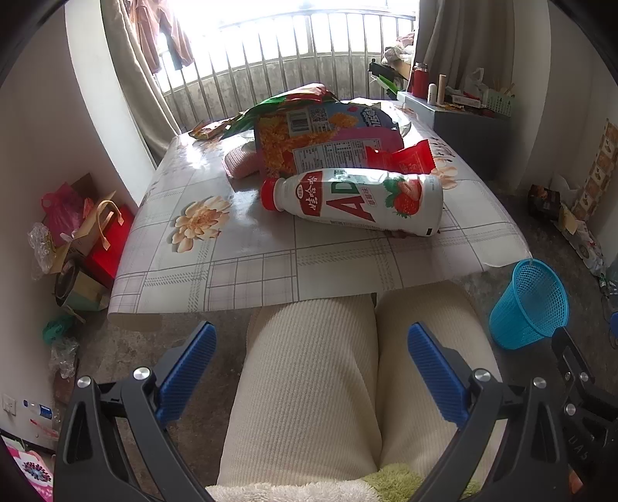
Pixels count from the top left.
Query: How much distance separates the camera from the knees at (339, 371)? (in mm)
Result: approx. 140 millimetres
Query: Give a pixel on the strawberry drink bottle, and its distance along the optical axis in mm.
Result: (353, 201), 167 millimetres
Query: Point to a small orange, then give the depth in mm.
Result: not found
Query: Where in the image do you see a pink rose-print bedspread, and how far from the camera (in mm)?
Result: not in the image
